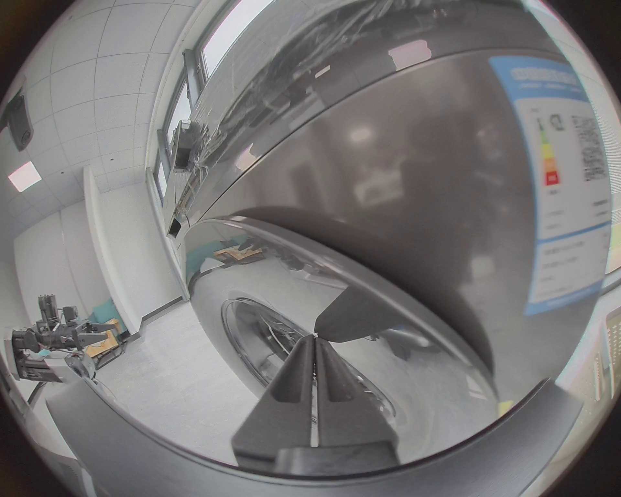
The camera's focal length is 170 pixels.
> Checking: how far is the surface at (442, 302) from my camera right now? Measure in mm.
63 mm.
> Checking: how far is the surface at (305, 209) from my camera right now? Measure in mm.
88 mm.
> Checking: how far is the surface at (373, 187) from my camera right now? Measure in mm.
65 mm.
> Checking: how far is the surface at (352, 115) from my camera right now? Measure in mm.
56 mm.
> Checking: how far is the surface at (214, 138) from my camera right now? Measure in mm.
102 mm.
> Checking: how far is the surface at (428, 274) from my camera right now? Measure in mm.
65 mm.
